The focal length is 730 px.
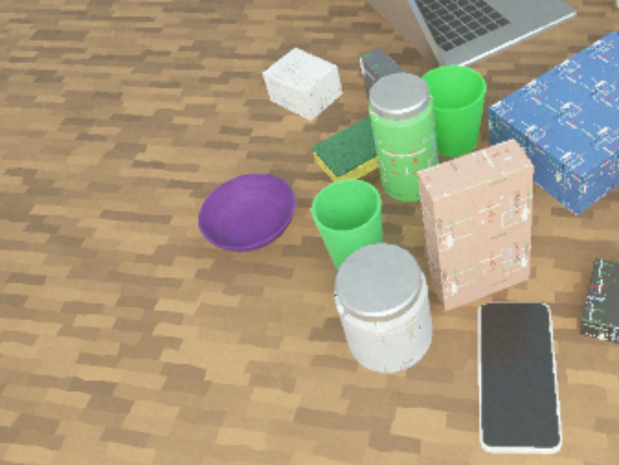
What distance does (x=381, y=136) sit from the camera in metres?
0.767

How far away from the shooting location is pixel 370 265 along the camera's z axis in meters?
0.671

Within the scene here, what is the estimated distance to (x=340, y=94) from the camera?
3.212 ft

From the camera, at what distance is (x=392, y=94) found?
2.447 feet

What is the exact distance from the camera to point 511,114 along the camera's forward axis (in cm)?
80.2

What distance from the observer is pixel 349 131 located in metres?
0.896
